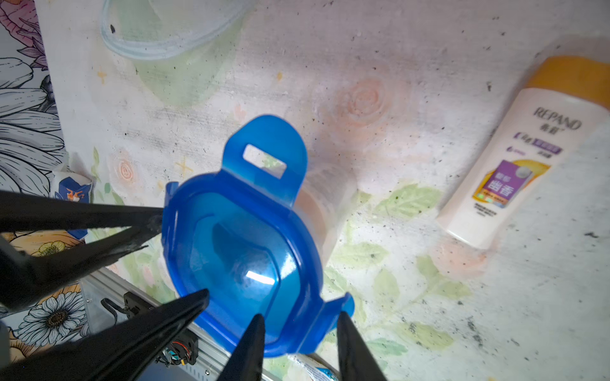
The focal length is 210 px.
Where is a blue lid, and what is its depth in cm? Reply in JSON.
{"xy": [240, 248], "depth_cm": 9.6}
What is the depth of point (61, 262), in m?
0.112
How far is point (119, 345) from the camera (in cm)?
7.1
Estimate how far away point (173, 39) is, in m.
0.251
